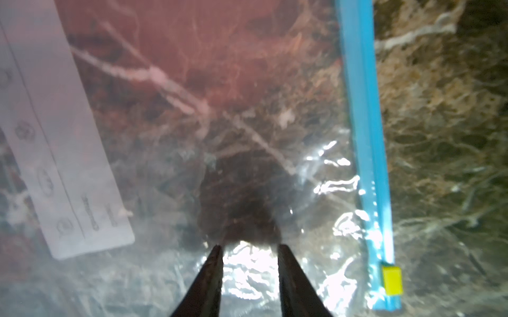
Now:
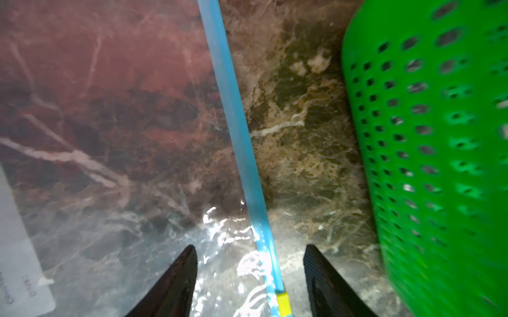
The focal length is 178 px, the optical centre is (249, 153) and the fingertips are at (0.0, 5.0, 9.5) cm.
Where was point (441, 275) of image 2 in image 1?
out of view
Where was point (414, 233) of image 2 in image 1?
out of view
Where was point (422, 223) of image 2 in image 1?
out of view
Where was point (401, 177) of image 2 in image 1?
out of view
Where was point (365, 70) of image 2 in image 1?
out of view
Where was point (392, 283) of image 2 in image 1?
out of view
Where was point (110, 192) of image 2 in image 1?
[188, 120]
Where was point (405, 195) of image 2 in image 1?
out of view
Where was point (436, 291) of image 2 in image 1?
out of view
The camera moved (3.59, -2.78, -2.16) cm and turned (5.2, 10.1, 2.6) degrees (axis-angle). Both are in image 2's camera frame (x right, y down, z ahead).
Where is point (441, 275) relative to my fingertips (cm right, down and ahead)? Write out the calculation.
Same point in image 1: out of view, so can't triangulate
Depth ≈ 7.6 cm
Right of the camera ≈ 8.2 cm
Down from the camera ≈ 4.9 cm
From the fingertips = (right, down, depth) - fingertips = (8.2, 4.9, 7.6) - (0.0, 5.0, 9.5) = (8.2, -0.1, -1.9) cm
Is that point where the fingertips would close? no
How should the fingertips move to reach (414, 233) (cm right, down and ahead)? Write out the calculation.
Same point in image 1: out of view, so can't triangulate
Depth ≈ 8.5 cm
Right of the camera ≈ 7.9 cm
Down from the camera ≈ 3.6 cm
From the fingertips = (right, down, depth) - fingertips = (7.9, 3.6, 8.5) - (0.0, 5.0, 9.5) = (7.9, -1.4, -1.0) cm
Is that point where the fingertips would close? no
